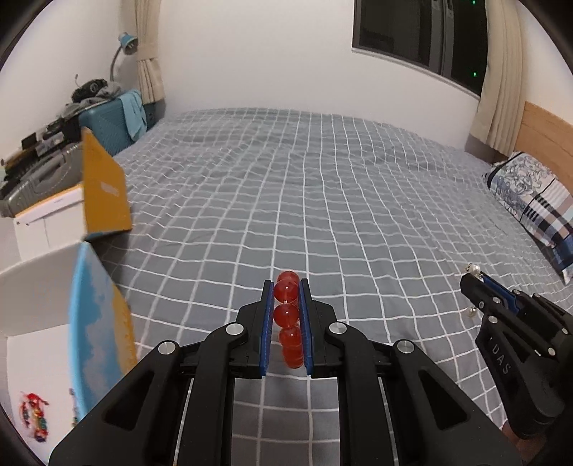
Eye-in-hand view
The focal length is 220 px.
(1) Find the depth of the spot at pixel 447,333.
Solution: Around 22.1 centimeters.
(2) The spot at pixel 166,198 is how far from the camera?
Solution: Around 44.1 centimeters.
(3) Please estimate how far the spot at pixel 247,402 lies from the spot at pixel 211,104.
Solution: Around 117.0 centimeters.
